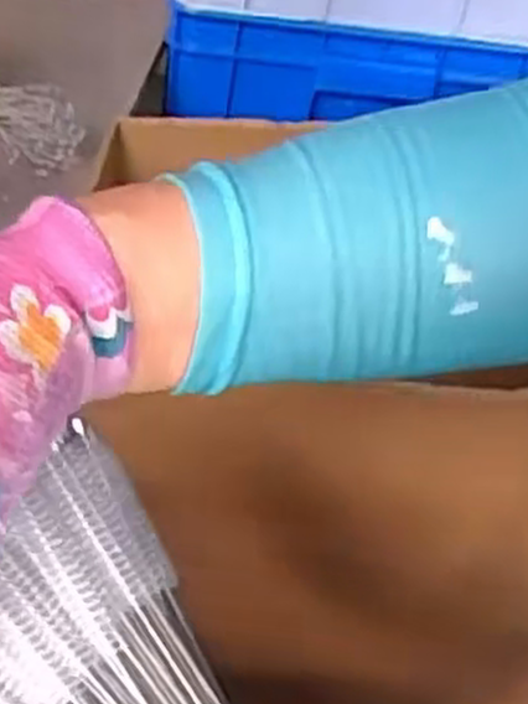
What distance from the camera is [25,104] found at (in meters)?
0.737

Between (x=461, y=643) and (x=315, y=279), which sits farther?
(x=461, y=643)

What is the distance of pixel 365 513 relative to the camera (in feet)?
2.266

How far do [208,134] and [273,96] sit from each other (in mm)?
249

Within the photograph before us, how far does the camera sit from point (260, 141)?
2.609ft

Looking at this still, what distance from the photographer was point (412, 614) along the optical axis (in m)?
0.728

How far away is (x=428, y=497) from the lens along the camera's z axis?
690 millimetres

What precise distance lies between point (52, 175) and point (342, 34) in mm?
361

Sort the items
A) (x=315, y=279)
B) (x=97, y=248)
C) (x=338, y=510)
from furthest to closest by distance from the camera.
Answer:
(x=338, y=510) > (x=315, y=279) > (x=97, y=248)

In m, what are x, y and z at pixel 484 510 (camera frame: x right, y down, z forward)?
(0.149, 0.110, 0.696)

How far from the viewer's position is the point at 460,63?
0.993m

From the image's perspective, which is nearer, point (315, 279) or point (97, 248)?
point (97, 248)

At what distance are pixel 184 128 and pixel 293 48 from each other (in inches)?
10.00

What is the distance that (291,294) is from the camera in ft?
0.961

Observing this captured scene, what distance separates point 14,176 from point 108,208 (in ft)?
1.609

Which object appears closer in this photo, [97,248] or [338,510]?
[97,248]

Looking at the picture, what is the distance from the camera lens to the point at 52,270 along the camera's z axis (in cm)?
25.1

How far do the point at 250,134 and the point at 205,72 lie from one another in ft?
0.826

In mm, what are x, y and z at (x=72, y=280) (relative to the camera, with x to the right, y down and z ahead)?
(-49, -18, 253)

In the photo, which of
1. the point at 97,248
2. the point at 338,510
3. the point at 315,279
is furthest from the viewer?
the point at 338,510

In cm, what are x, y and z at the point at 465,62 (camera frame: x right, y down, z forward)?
(17.7, -25.7, 99.3)

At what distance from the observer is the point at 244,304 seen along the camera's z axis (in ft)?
0.930

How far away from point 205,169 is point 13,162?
48.7 cm
